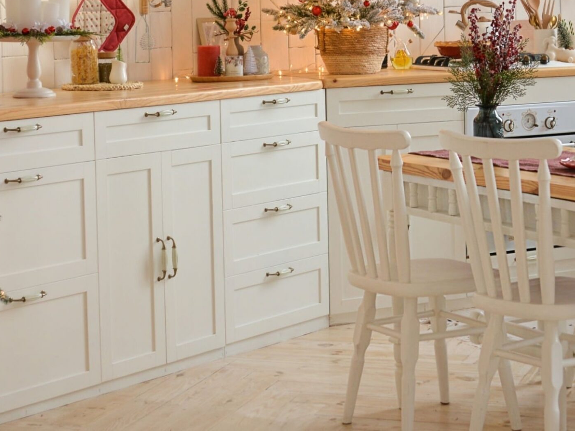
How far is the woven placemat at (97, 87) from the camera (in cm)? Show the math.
Edges: (61, 87), (143, 86)
Physical size ≈ 28.6 cm
Size in pixels = √((143 - 61)² + (87 - 86)²) = 82 px
Focal length ≈ 1130 px
Distance from the camera = focal length · physical size / size in pixels = 1130 · 28.6 / 82 = 394.1 cm
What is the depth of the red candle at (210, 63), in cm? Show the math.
Edges: (208, 45), (208, 76)
Physical size ≈ 12.0 cm
Size in pixels = 76 - 45 = 31 px
Distance from the camera = focal length · physical size / size in pixels = 1130 · 12.0 / 31 = 437.4 cm
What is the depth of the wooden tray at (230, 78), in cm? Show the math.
Edges: (190, 79), (272, 77)
Physical size ≈ 30.7 cm
Size in pixels = √((272 - 190)² + (79 - 77)²) = 82 px
Distance from the camera = focal length · physical size / size in pixels = 1130 · 30.7 / 82 = 423.1 cm
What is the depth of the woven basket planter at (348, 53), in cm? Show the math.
Edges: (317, 48), (387, 45)
Physical size ≈ 26.9 cm
Size in pixels = √((387 - 317)² + (48 - 45)²) = 70 px
Distance from the camera = focal length · physical size / size in pixels = 1130 · 26.9 / 70 = 434.2 cm
